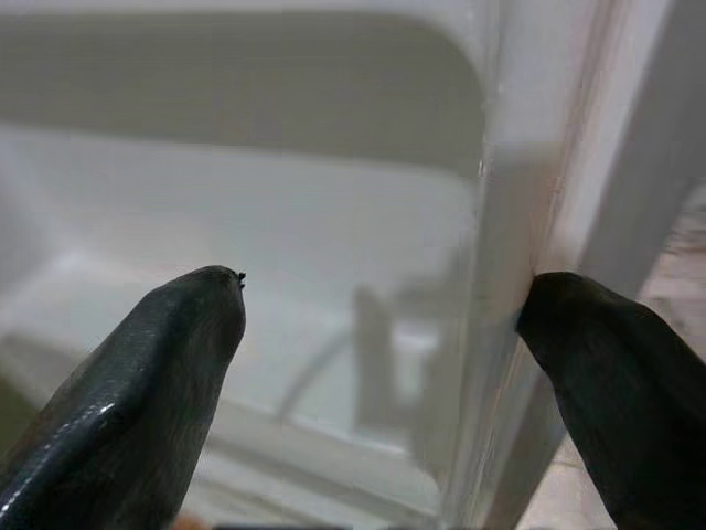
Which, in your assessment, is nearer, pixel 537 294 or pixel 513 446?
pixel 537 294

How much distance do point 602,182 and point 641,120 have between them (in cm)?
1.6

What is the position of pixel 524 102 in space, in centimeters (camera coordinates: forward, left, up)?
(7.9, -3.0, 2.9)

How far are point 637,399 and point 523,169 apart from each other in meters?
0.048

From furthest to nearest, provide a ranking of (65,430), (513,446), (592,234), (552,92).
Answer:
(513,446) → (592,234) → (552,92) → (65,430)

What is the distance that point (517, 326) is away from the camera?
0.335 feet

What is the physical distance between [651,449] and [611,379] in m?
0.011

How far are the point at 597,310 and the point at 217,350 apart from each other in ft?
0.225

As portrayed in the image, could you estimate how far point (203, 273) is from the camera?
0.089 metres

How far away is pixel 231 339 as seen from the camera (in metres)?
0.094

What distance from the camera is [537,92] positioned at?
77 mm

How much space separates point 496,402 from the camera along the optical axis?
5.09 inches

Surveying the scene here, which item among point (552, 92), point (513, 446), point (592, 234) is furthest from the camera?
point (513, 446)

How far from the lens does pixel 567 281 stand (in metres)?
0.092

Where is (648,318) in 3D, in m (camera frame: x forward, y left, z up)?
(0.072, -0.048, -0.009)

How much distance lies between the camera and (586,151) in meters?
0.092

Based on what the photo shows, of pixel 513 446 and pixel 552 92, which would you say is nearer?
pixel 552 92

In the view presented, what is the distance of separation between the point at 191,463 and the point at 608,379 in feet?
0.233

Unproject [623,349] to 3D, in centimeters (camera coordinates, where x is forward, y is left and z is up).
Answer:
(6.8, -4.1, -1.3)

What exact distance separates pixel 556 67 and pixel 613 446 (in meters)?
0.063

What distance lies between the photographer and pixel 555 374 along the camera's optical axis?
0.088 metres

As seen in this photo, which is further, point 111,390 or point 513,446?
point 513,446

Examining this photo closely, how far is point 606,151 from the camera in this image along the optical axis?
9.4 cm
